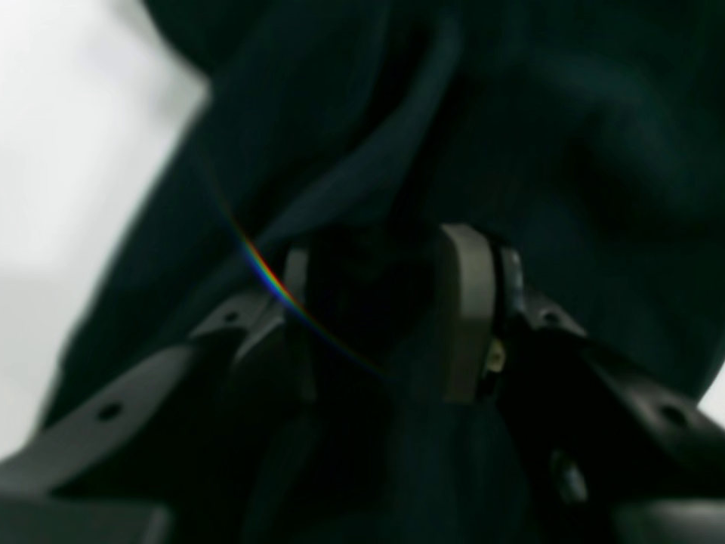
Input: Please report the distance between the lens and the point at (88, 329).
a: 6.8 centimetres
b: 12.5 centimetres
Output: b: 12.5 centimetres
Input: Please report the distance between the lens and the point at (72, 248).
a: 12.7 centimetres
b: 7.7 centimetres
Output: a: 12.7 centimetres
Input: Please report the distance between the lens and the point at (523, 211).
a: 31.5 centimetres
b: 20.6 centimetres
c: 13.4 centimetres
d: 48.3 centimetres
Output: c: 13.4 centimetres
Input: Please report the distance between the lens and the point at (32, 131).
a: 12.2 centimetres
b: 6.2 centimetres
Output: a: 12.2 centimetres
